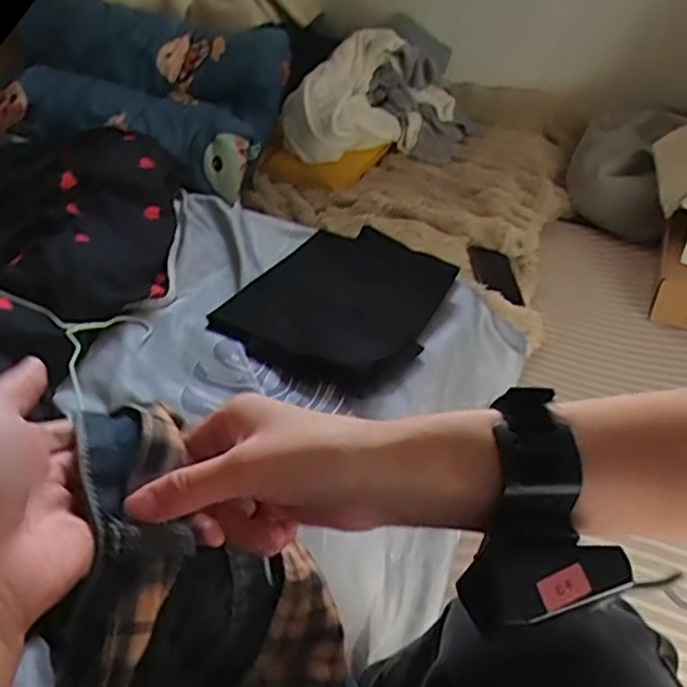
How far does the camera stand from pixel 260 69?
139.2 centimetres

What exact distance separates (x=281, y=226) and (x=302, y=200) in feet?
1.023

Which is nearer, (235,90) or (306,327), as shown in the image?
(306,327)

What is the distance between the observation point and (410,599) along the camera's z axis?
2.450 ft

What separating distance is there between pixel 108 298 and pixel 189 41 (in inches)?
31.71

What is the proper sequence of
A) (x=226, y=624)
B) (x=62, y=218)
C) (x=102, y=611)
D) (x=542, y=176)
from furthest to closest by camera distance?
(x=542, y=176), (x=62, y=218), (x=226, y=624), (x=102, y=611)

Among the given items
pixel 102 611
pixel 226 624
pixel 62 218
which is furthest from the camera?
pixel 62 218

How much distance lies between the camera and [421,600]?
0.759 m

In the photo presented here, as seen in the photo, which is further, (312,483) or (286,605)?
(286,605)

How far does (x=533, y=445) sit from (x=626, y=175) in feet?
3.841

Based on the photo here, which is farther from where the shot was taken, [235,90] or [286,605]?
[235,90]

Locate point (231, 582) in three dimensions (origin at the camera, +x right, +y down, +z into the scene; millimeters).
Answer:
(-54, 115, 317)

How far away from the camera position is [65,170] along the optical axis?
3.453 feet

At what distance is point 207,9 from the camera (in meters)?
1.514

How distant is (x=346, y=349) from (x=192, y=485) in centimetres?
52.0

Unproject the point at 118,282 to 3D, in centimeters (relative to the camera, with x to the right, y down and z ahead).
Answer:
(-29.4, -7.9, 86.4)

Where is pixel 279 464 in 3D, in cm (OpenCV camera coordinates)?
(-2.6, 4.9, 26.8)

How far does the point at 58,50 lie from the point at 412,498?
155.5 cm

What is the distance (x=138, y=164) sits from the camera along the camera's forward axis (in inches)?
42.72

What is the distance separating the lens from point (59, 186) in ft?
3.368

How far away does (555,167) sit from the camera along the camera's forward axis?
142.4 centimetres

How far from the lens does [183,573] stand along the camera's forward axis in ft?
0.940

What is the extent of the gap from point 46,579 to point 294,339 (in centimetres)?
58.7
